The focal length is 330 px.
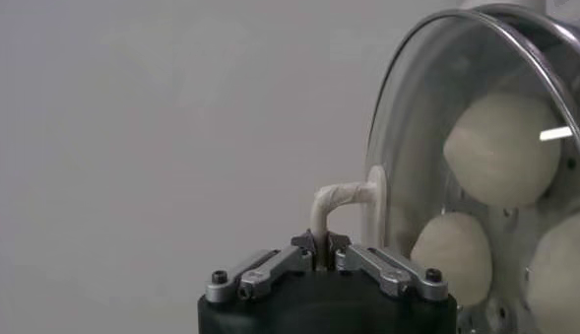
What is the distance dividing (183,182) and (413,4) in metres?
0.518

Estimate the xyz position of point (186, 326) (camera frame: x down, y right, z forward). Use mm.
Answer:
(243, -158, 499)

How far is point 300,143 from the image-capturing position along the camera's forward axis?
1.784 feet

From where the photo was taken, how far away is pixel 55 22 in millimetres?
547

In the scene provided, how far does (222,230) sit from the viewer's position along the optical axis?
51.9 centimetres

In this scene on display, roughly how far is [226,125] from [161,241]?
0.211 m

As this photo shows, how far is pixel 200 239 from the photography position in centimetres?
51.6

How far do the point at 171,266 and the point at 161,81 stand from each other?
0.302 meters

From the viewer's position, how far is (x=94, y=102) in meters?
0.533

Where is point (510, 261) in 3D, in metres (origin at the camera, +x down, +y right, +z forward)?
(0.066, 0.154, 0.220)

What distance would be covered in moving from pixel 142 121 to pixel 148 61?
0.106 meters

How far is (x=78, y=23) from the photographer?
551 millimetres

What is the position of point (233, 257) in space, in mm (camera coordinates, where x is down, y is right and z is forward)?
(143, -88, 514)

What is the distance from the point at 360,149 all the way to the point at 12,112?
1.844ft

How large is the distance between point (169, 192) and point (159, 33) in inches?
10.93

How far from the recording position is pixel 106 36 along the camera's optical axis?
552 mm

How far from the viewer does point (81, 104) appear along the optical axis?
53.1 cm

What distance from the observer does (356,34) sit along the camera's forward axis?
1.896 feet
